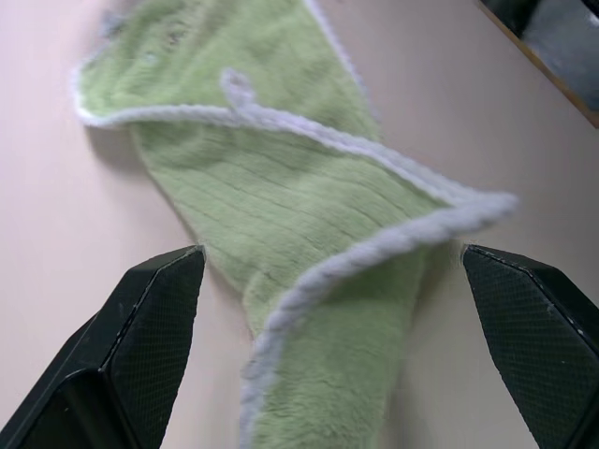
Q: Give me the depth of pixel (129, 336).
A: Roughly 0.061 metres.
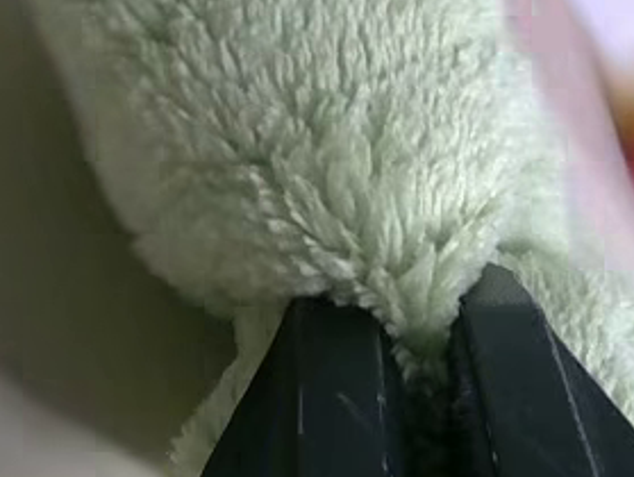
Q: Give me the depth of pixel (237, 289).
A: Roughly 0.083 metres.
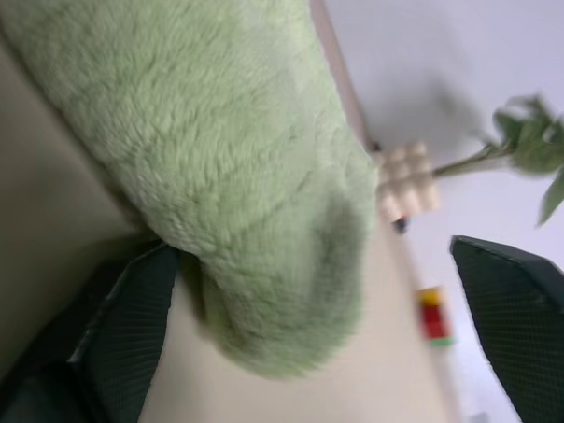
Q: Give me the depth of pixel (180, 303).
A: Roughly 0.083 metres.
